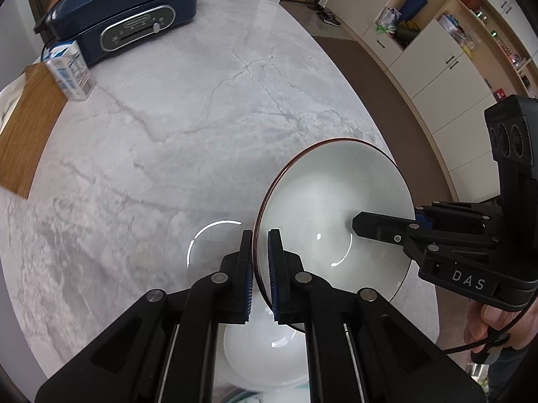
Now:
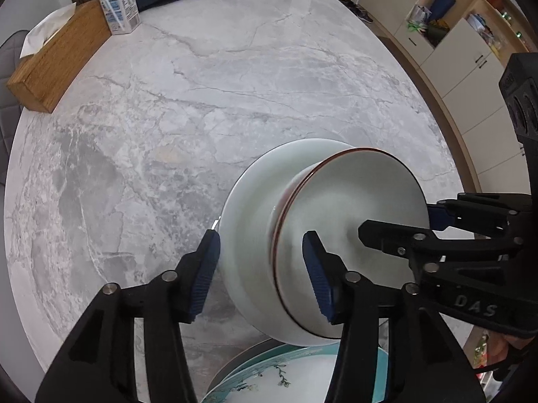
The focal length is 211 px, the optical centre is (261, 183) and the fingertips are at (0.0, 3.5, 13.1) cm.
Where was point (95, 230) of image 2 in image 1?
[102, 320]
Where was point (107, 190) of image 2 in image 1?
[103, 289]
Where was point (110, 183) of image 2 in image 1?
[104, 283]
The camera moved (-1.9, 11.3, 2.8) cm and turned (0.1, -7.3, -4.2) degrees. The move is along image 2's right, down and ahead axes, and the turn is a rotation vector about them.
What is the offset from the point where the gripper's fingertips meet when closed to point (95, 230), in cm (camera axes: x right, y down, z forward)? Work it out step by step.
Same point in image 1: (102, 320)
Lens distortion: too large to triangulate
Depth ≈ 16.9 cm
Right of the camera ≈ -17.7 cm
Down from the camera ≈ 5.1 cm
Offset = (right, down, depth) - fingertips = (-17.7, 5.1, 16.9) - (0.0, 3.5, 13.1) = (-17.7, 1.6, 3.8) cm
Between the fingers? no
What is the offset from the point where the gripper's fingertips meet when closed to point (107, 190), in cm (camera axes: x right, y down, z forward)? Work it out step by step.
Same point in image 1: (103, 289)
Lens distortion: too large to triangulate
Depth ≈ 18.3 cm
Right of the camera ≈ -16.6 cm
Down from the camera ≈ 0.7 cm
Offset = (right, down, depth) - fingertips = (-16.6, 0.7, 18.3) - (0.0, 3.5, 13.1) = (-16.6, -2.8, 5.2) cm
Between the fingers? no
